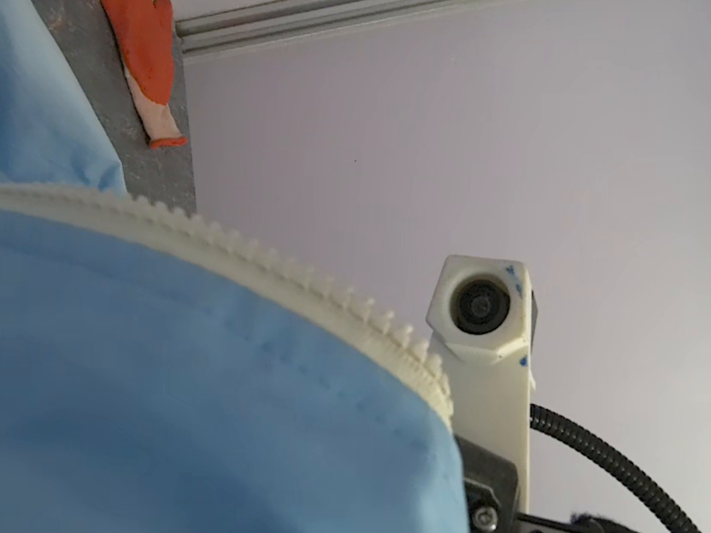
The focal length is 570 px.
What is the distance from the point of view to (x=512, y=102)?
733 millimetres

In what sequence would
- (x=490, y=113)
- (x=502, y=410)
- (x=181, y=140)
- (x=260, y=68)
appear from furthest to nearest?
(x=260, y=68)
(x=490, y=113)
(x=181, y=140)
(x=502, y=410)

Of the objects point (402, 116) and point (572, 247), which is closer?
point (572, 247)

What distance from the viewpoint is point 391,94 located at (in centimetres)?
76.5

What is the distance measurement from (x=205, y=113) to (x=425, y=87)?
0.29m

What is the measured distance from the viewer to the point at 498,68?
0.74 m

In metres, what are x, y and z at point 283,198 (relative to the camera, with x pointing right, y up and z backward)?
(-0.087, 0.079, -0.773)

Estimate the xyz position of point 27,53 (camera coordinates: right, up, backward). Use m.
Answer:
(-0.160, 0.097, -0.320)

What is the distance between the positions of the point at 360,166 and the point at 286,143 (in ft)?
0.33

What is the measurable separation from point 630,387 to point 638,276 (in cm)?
12.8

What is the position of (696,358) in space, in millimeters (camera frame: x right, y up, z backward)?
(415, -104, -647)

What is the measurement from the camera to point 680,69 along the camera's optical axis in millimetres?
698

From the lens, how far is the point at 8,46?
315 millimetres

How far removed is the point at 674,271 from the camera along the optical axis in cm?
66.6

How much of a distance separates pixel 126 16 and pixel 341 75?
26.8cm

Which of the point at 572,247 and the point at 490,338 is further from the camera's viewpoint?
the point at 572,247

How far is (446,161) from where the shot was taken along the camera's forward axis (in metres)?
0.74

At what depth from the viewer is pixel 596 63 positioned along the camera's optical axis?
2.361ft

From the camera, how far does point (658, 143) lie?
0.69 meters

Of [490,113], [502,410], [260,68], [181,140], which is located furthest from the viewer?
[260,68]

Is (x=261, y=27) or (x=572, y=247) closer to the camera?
(x=572, y=247)

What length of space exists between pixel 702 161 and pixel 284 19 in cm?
54.9

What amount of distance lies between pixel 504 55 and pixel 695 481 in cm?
54.5
